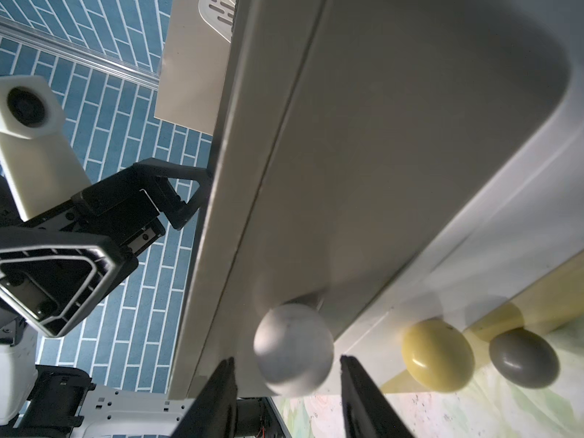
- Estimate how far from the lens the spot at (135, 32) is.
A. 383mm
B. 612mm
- B. 612mm
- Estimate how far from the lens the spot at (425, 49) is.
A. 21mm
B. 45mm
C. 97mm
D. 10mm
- B. 45mm
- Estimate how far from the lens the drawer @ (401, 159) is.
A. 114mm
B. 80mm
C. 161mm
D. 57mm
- D. 57mm
